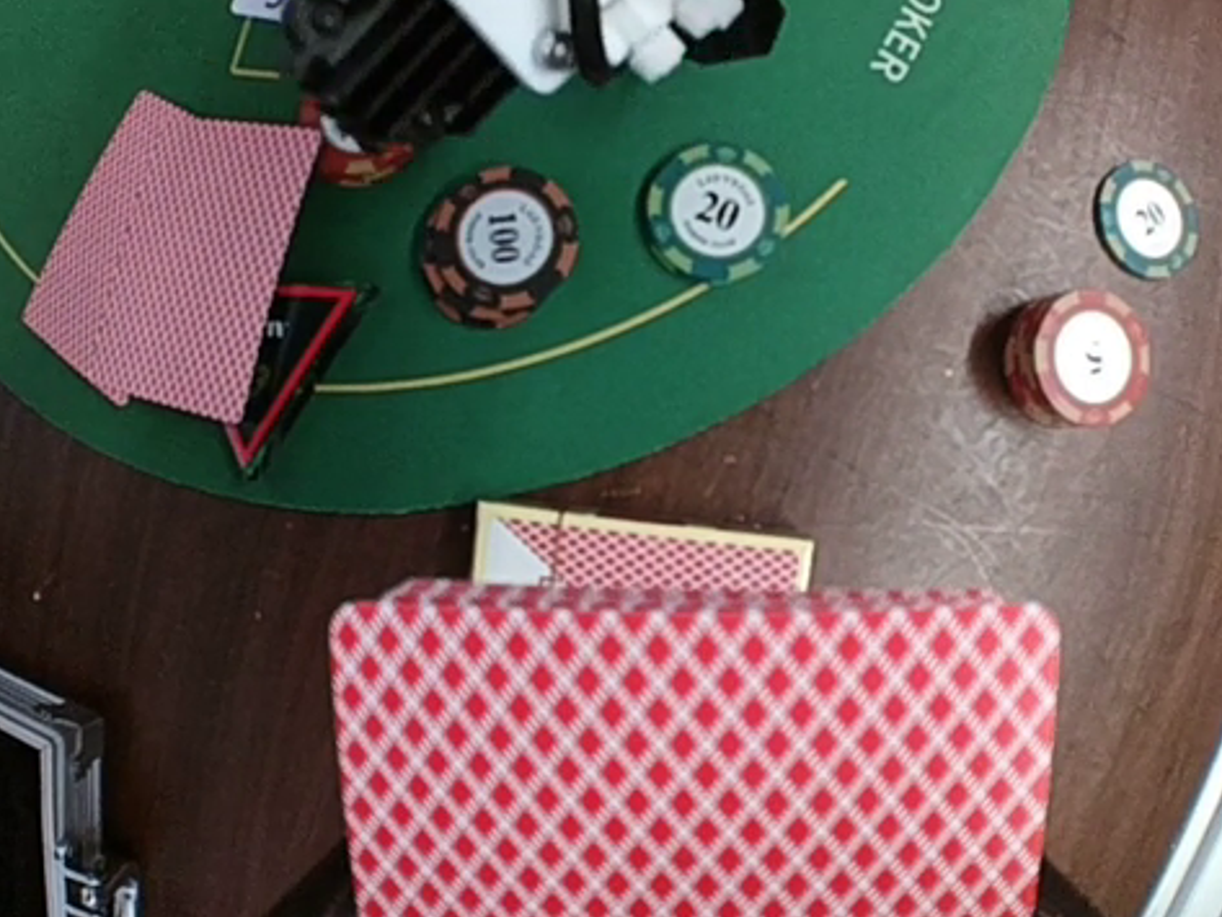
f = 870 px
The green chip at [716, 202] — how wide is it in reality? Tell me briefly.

The estimated width of the green chip at [716, 202] is 4.1 cm.

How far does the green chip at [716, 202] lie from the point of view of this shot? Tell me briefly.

Measured from the camera, the green chip at [716, 202] is 24.0 cm away.

